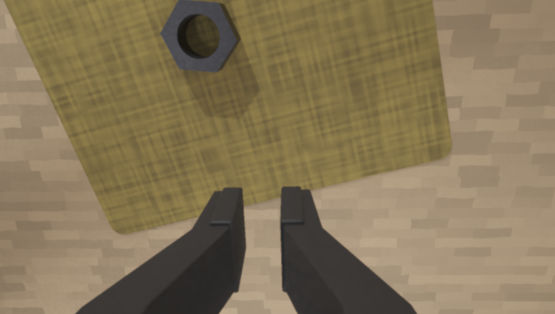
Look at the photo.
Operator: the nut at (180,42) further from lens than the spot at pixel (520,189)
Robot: no
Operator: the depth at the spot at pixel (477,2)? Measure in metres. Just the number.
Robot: 0.229
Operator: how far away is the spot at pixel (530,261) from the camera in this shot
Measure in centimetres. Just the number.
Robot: 28.5
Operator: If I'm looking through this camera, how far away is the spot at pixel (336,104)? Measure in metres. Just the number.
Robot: 0.252
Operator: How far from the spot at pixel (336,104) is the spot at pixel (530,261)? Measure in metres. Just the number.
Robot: 0.190
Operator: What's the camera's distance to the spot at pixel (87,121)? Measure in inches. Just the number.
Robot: 10.3
